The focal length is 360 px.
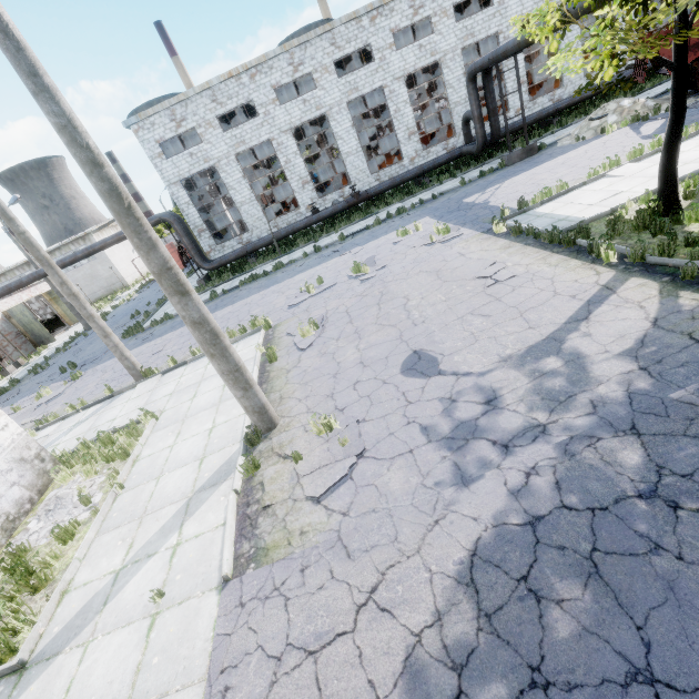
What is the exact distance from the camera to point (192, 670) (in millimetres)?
3990

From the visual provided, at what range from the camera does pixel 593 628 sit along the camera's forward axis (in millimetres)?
3011

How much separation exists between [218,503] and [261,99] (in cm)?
2797

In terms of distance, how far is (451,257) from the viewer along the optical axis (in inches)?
453

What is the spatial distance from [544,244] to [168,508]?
10840 mm

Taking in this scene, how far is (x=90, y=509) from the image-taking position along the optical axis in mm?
7451

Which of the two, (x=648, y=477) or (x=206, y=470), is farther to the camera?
(x=206, y=470)

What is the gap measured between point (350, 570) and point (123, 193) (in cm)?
605

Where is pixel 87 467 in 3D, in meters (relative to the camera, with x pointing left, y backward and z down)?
(6.15, -8.34, 2.77)

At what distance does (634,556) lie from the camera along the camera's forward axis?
3309 mm

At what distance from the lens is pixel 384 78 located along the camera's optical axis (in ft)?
84.0

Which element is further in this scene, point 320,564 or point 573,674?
point 320,564

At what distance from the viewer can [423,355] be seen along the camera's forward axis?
24.4 ft

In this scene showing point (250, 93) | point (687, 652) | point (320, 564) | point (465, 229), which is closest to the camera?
point (687, 652)

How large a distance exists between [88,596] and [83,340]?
88.1ft

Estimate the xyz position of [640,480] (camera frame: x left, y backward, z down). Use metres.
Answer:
(-3.15, -3.82, 1.42)

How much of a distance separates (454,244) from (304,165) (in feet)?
63.5

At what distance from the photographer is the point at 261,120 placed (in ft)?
83.8

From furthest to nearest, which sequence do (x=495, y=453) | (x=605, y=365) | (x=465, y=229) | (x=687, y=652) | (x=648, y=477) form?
(x=465, y=229) > (x=605, y=365) > (x=495, y=453) > (x=648, y=477) > (x=687, y=652)

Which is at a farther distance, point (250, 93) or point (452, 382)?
point (250, 93)

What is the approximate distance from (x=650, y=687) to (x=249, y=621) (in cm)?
384

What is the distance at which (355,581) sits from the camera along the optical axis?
4.11 metres

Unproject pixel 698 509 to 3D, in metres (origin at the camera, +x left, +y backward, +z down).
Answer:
(-3.37, -3.41, 1.55)
